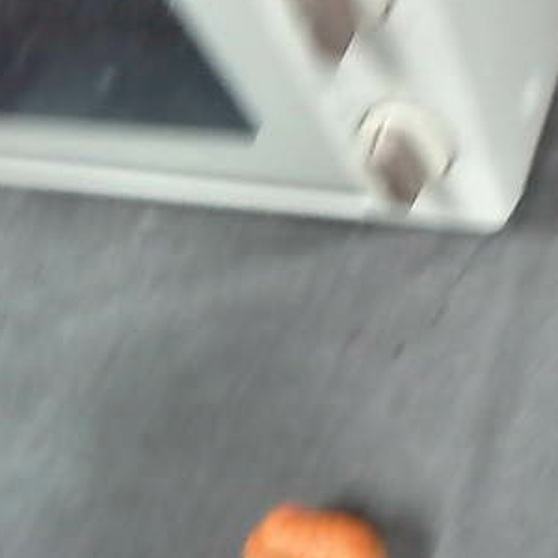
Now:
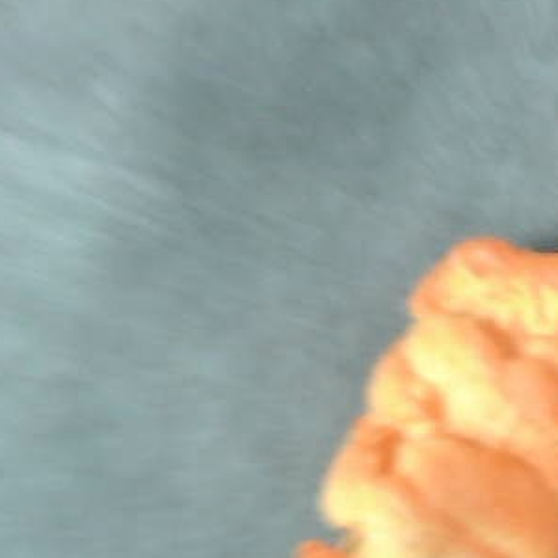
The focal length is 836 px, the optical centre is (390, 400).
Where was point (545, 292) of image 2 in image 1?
[319, 537]
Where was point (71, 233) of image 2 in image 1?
[12, 506]
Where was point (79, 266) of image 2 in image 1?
[16, 531]
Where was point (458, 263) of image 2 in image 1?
[273, 519]
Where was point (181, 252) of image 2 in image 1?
[93, 517]
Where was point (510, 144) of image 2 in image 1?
[313, 441]
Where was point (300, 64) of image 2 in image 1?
[179, 389]
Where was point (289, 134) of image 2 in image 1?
[171, 436]
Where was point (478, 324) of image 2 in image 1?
out of view
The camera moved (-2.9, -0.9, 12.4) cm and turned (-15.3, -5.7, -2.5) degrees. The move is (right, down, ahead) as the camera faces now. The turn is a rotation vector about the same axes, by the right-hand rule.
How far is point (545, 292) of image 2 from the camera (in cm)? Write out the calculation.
Match in image 1: (319, 537)
Lens distortion: small
With the camera's turn undone = (319, 537) rotated by (15.3, 5.7, 2.5) degrees = (402, 311)
Disparity in x = 402 − 545 = -143 px
Pixels from centre = 402 − 390 = 12 px
Depth = (focal length × move right − pixels from centre × move ahead) / disparity = (836 × (-2.9) − 12 × 12.4) / (-143) = (-2424.4 − 148.8) / (-143) = -2573.2 / (-143) = 18.0 cm
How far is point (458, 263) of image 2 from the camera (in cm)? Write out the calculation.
Match in image 1: (273, 519)
Lens distortion: small
With the camera's turn undone = (273, 519) rotated by (15.3, 5.7, 2.5) degrees = (357, 291)
Disparity in x = 357 − 458 = -101 px
Pixels from centre = 357 − 390 = -33 px
Depth = (focal length × move right − pixels from centre × move ahead) / disparity = (836 × (-2.9) − (-33) × 12.4) / (-101) = (-2424.4 − (-409.2)) / (-101) = -2015.2 / (-101) = 20.0 cm
